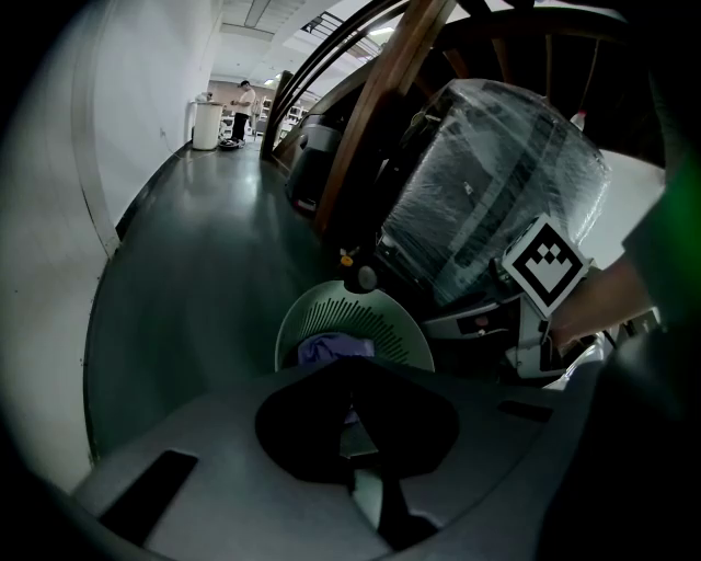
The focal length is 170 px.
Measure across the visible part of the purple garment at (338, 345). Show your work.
Real size ≈ 23.3 cm
Edges: (297, 352), (372, 341)
Size in pixels = √((372 - 297)² + (352 - 341)²) = 76 px
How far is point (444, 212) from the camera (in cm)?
48.6
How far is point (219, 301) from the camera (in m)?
0.52
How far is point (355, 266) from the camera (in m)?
0.84
